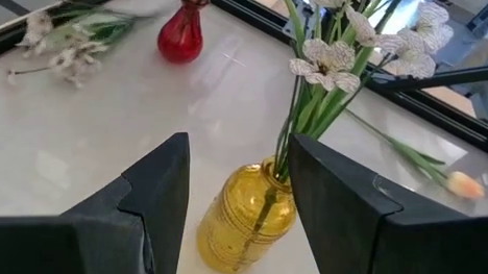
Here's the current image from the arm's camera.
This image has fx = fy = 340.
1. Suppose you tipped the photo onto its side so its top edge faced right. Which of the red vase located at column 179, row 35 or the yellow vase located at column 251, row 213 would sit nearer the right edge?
the red vase
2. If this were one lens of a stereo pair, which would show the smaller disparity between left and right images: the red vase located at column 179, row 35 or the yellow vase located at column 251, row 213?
the red vase
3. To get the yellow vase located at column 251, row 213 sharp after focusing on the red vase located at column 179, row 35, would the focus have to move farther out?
no
